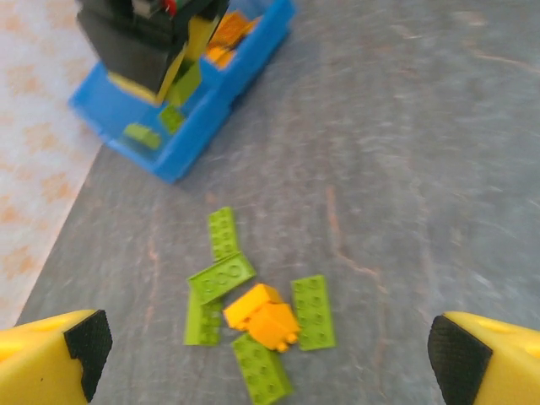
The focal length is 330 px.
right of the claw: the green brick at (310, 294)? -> yep
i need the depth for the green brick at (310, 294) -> The camera's distance to the green brick at (310, 294) comes out to 31.1cm.
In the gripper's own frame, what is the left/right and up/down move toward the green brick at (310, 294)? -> Aligning the claw with the green brick at (310, 294) in the gripper frame takes 3.8cm to the right and 14.1cm down.
